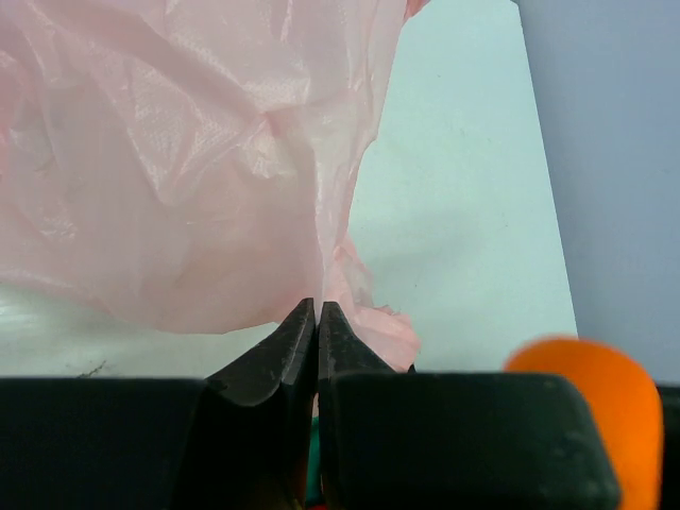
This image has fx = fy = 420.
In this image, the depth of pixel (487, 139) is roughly 0.563 metres.
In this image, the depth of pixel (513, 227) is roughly 0.577 metres.
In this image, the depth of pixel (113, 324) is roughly 0.251 metres.
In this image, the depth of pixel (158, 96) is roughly 0.216 metres.
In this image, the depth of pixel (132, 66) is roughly 0.213 metres.
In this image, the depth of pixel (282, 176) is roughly 0.206 metres.
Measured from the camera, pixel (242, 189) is 0.214 metres away.
